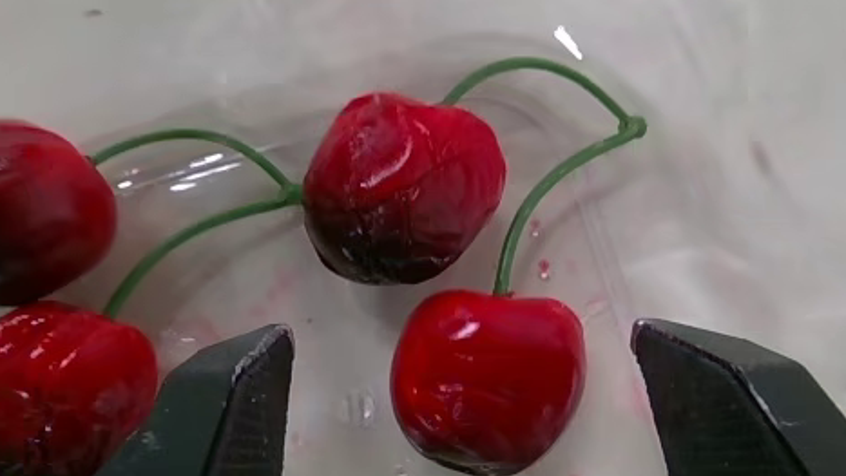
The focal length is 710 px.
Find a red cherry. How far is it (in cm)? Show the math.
Pixel: (406, 172)
Opposite edges: (309, 172), (491, 214)
Span in the image = √((491 − 309)² + (214 − 172)²) = 187 px
Actual span ≈ 3.1 cm
Distance from the camera = focal length × actual span ÷ span in the image = 710 × 3.1 ÷ 187 = 11.8 cm
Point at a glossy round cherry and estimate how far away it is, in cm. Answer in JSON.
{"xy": [60, 386], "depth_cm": 10.6}
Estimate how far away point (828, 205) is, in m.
0.13
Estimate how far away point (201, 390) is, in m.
0.08
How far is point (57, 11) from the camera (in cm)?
14.0
